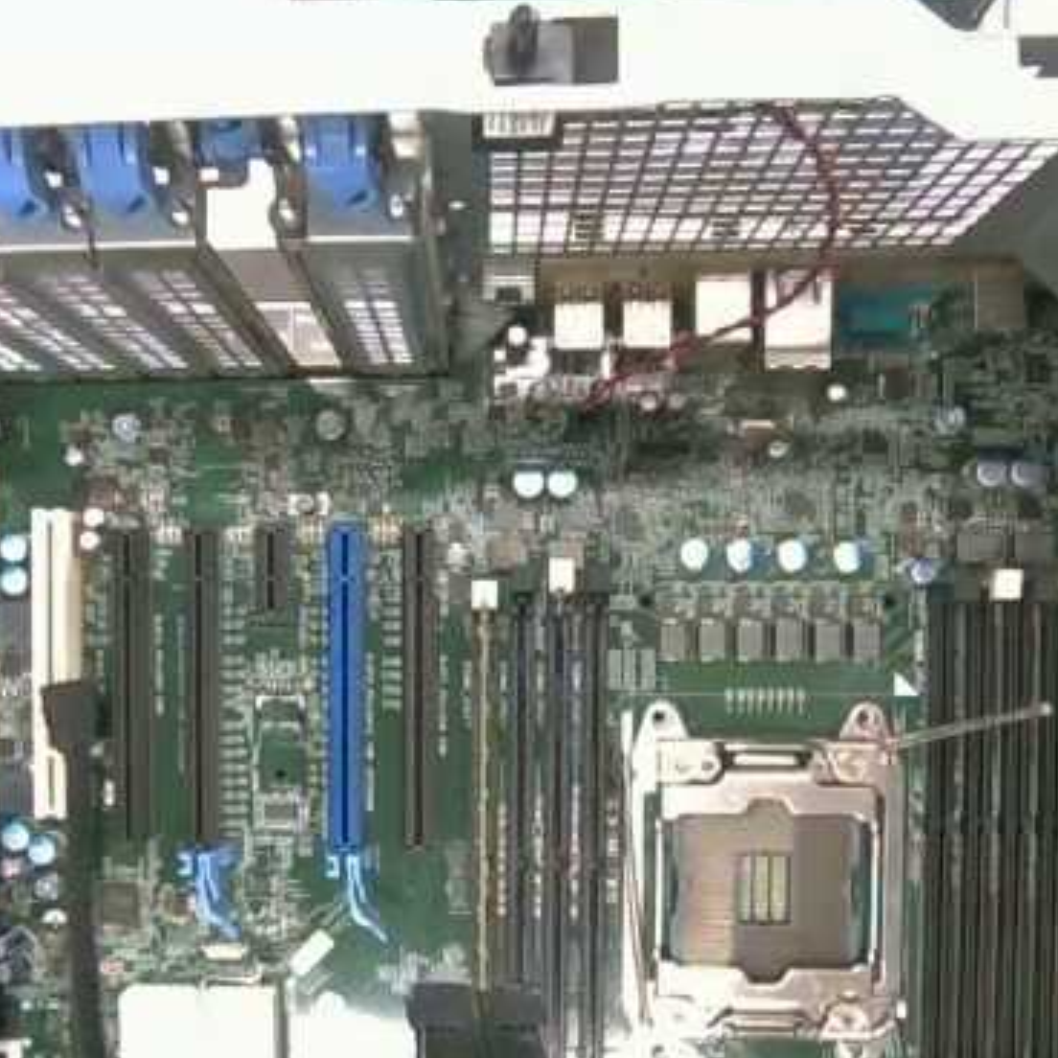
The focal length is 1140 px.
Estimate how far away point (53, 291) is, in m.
0.238
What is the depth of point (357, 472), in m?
0.320
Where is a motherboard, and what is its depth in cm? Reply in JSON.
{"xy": [659, 694], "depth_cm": 31.5}
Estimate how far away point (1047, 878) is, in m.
0.308
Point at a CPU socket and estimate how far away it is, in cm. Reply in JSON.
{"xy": [766, 843], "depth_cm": 31.2}
